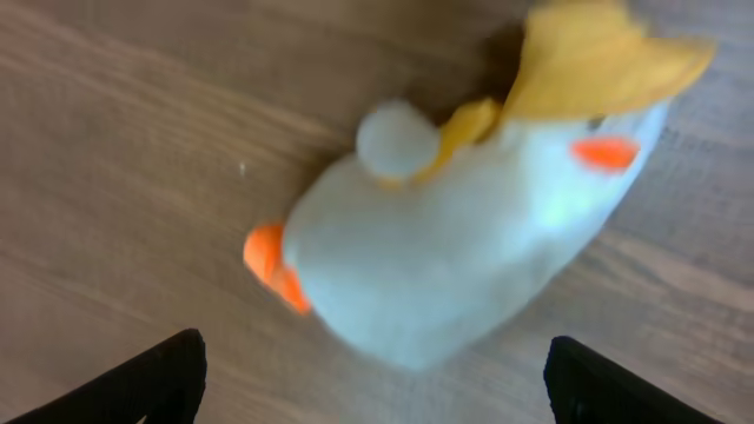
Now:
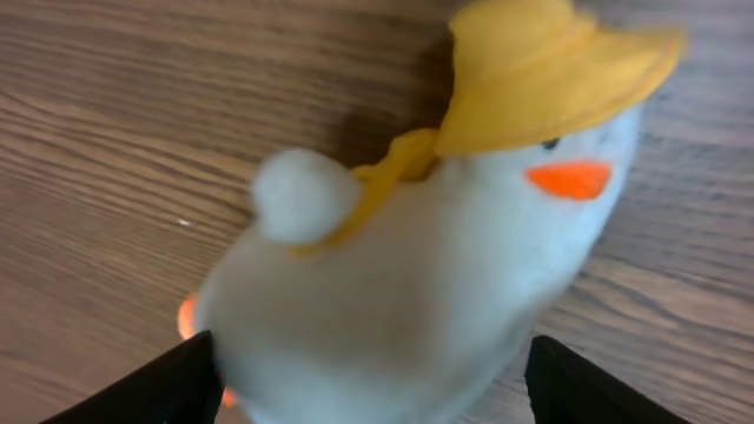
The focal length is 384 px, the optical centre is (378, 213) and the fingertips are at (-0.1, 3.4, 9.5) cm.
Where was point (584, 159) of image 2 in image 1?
[621, 138]
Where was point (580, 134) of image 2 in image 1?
[621, 118]
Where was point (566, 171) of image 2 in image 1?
[604, 146]
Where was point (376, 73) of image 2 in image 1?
[441, 50]
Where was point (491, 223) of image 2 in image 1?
[539, 183]
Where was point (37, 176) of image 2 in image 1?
[108, 113]
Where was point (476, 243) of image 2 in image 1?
[525, 197]
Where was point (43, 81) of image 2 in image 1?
[126, 26]
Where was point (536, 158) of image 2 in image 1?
[582, 133]
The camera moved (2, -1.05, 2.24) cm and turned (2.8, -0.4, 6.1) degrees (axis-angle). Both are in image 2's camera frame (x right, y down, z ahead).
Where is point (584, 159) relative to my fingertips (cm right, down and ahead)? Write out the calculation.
Same point in image 1: (621, 138)
Lens distortion: small
Without the rotation = (621, 138) rotated by (-2.8, 0.4, -6.1) degrees = (614, 132)
Disparity in x = 614 − 584 = 30 px
Pixels from centre = 614 − 378 = 236 px
Depth = (focal length × move right − pixels from centre × move ahead) / disparity = (384 × 2 − 236 × 2.24) / 30 = (768 − 528.64) / 30 = 239.36 / 30 = 8.0 cm
Right of the camera = (x − centre x) × depth / focal length = (584 − 378) × 8.0 / 384 = 4.3 cm
Down from the camera = (y − centre y) × depth / focal length = (159 − 213) × 8.0 / 384 = -1.1 cm
Offset = (right, down, depth) − fingertips = (4.3, -1.1, 8.0) − (-0.1, 3.4, 9.5) = (4.4, -4.5, -1.5) cm
Between the fingers? no
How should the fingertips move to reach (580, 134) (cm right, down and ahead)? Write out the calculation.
Same point in image 1: (621, 118)
Lens distortion: small, but the shift is too small to rely on once the turn is undone
Depth by eye ≈ 7.7 cm
Right of the camera = (x − centre x) × depth / focal length = (580 − 378) × 7.7 / 384 = 4.1 cm
Down from the camera = (y − centre y) × depth / focal length = (134 − 213) × 7.7 / 384 = -1.6 cm
Offset = (right, down, depth) − fingertips = (4.1, -1.6, 7.7) − (-0.1, 3.4, 9.5) = (4.2, -5.0, -1.8) cm
Between the fingers? no
